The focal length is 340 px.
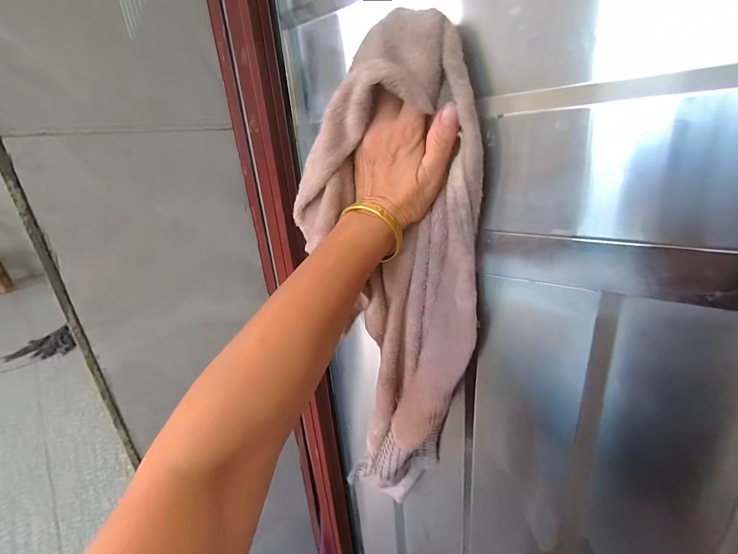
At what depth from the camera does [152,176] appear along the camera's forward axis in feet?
1.153

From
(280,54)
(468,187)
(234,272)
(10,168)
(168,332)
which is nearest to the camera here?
(468,187)

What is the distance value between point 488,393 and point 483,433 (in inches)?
1.92

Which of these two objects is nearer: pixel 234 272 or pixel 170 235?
pixel 170 235

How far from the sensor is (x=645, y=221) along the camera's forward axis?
50.7cm

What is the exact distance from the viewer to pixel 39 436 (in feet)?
3.838

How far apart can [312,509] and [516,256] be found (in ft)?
1.957

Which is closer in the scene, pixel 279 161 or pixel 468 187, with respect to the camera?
pixel 468 187

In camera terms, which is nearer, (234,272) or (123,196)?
(123,196)

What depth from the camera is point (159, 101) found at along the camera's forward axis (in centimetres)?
34.4

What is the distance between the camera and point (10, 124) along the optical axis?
278mm

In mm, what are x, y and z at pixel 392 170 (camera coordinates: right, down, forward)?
(19, -85, 274)

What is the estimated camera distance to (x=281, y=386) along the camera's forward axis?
0.693 feet

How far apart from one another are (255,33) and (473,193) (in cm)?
25.8

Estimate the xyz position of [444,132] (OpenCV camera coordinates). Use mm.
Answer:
(57, -107, 253)

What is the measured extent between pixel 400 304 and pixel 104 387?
0.324 m

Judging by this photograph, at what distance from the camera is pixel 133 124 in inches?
13.02

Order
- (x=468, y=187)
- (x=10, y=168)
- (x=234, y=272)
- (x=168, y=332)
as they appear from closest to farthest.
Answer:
(x=468, y=187), (x=10, y=168), (x=168, y=332), (x=234, y=272)

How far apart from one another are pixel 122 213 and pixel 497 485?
0.481m

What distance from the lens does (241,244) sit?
1.424 ft

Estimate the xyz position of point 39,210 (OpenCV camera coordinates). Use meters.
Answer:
(-0.285, -0.057, 0.302)

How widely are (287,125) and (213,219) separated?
0.453 feet

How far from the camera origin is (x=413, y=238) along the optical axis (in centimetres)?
31.6
